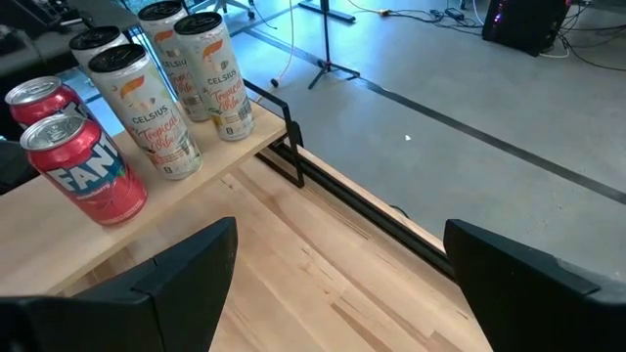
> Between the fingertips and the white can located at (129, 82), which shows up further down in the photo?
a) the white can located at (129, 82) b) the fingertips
b)
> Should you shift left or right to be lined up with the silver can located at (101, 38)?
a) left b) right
a)
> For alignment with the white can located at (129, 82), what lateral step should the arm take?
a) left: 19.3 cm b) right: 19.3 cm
a)
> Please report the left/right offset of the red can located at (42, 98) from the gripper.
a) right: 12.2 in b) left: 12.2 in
b)
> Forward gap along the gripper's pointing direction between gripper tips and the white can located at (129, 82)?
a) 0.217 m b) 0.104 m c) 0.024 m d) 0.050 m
a)
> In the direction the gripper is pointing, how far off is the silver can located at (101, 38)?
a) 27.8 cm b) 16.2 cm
a)
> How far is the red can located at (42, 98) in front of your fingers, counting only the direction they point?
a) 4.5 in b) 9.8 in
b)
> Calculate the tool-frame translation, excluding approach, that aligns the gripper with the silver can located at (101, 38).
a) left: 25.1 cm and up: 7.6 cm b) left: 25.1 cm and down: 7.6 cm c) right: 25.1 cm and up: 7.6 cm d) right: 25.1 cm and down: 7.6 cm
a)
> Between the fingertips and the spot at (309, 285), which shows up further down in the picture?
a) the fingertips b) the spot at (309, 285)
b)
